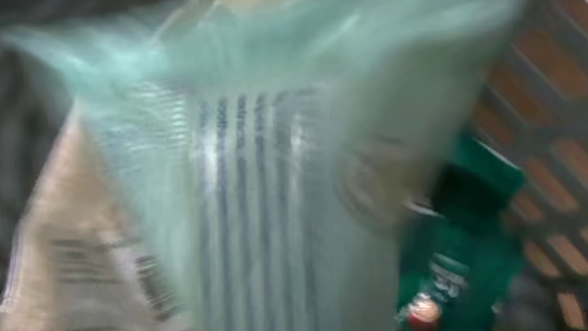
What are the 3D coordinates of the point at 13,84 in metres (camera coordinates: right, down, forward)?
(-0.163, -0.047, 0.274)

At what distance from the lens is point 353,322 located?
80mm

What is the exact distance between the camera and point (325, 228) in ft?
0.265

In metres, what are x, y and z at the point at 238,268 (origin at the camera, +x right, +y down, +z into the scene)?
(-0.009, 0.017, 0.077)

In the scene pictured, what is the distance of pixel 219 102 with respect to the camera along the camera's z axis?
0.083 metres

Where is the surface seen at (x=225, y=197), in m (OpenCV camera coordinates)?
(-0.011, 0.005, 0.079)

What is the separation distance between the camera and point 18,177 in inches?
10.37

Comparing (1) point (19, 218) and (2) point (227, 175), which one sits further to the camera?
(1) point (19, 218)

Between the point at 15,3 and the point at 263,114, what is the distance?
275 mm

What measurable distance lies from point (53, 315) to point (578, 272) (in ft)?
0.708

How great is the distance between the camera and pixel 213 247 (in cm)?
7.8

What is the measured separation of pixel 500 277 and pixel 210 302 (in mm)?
203

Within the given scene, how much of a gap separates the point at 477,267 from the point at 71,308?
189mm

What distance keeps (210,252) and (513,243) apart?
8.15 inches

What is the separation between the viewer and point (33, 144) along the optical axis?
26.7cm

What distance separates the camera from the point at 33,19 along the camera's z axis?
0.283 metres

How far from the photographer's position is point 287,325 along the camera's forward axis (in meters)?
0.075

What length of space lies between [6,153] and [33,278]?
0.174 metres

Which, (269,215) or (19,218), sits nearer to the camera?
(269,215)

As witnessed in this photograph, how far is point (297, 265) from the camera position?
78mm
